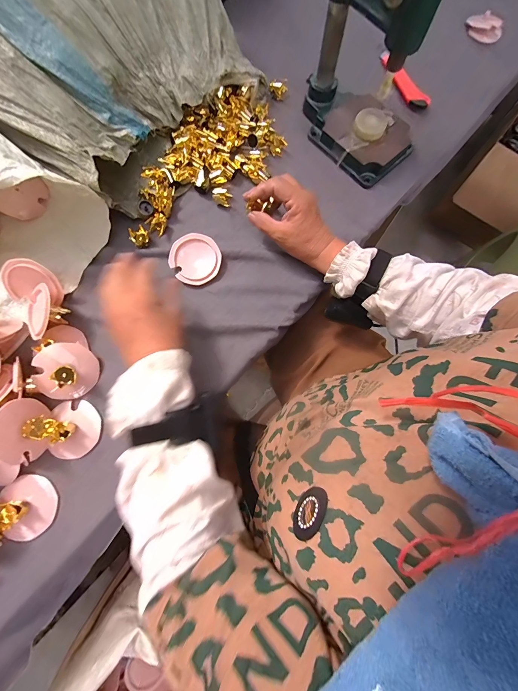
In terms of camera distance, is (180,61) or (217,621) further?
(180,61)

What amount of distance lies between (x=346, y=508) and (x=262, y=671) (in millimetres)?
103

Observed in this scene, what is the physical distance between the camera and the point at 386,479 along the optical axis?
0.684 ft

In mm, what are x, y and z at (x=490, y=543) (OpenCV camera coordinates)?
(100, 85, 124)

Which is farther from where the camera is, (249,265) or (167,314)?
(249,265)

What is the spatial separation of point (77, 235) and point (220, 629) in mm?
526

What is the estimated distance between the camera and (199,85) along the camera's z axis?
460mm

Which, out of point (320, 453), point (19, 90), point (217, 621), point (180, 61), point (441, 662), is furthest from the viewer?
point (180, 61)

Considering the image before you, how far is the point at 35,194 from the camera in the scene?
469 millimetres

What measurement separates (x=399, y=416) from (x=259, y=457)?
0.720 feet

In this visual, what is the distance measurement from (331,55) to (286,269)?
0.334 metres

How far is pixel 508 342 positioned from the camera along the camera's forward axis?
0.825 ft

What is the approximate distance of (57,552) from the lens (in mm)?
376

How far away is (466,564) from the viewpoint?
0.124 m

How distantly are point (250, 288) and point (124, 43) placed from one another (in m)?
0.418

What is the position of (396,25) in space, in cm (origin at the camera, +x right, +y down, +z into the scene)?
(16.6, -38.6, 34.6)

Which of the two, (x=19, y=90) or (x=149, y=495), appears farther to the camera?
(x=19, y=90)

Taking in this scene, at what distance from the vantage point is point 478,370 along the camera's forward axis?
9.42 inches

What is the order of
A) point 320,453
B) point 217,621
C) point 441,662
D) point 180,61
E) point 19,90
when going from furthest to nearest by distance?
point 180,61, point 19,90, point 320,453, point 217,621, point 441,662

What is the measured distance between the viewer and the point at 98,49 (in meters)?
0.420

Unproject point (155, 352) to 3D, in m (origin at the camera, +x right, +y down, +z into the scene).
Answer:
(-0.108, 0.007, 0.300)

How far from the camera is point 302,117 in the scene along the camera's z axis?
1.735 ft

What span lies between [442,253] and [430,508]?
1.429 metres
